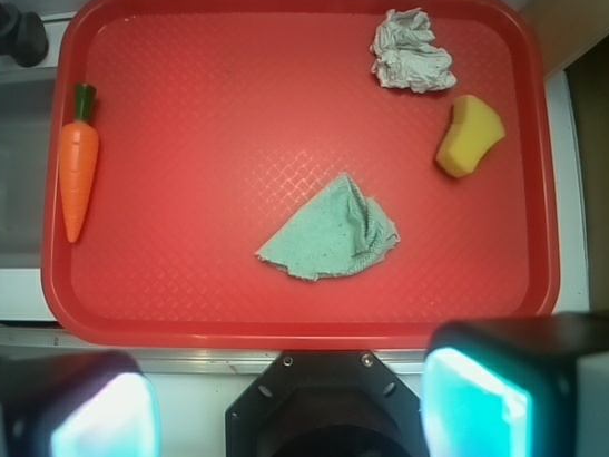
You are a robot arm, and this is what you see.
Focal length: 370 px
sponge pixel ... (469, 136)
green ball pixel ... not found
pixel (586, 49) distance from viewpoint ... 26.8cm
